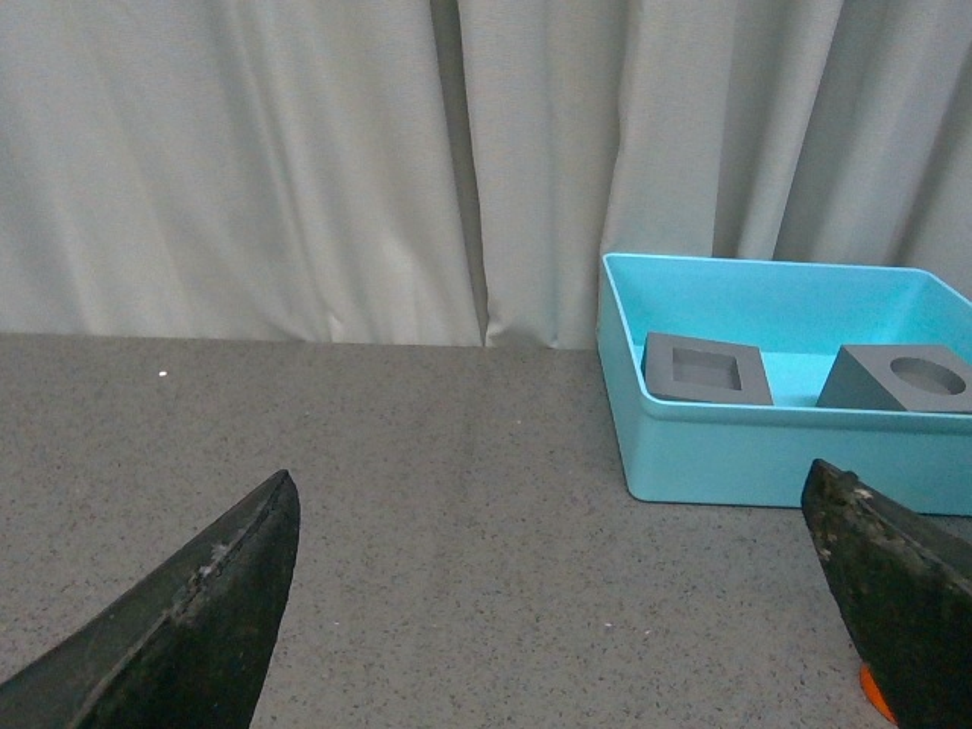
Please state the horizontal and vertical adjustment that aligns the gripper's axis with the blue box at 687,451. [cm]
The gripper should go 12.9cm right and 18.9cm down.
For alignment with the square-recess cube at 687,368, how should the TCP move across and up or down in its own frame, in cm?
Go 15.0cm right and 17.0cm down.
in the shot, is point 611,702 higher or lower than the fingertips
In the shot, point 611,702 appears lower than the fingertips.
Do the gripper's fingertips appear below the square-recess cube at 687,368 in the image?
Yes.
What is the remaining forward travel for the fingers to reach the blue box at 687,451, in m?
About 0.256m, forward only.
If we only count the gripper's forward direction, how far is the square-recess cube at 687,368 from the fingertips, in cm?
34.0cm in the pointing direction.
